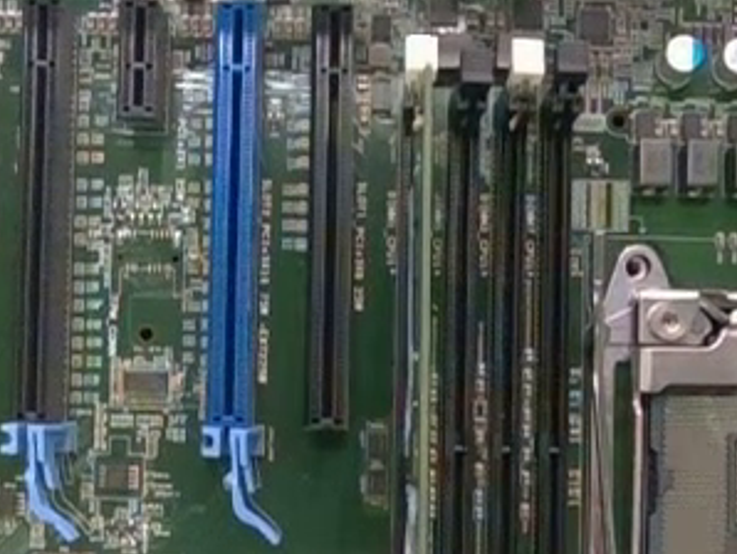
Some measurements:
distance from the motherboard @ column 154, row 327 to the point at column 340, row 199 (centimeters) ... 5.0
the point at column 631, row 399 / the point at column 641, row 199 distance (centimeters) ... 4.5
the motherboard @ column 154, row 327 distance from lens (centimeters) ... 21.6
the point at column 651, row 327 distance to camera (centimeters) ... 21.1
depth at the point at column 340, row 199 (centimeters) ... 21.9
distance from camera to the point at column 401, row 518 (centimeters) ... 20.8
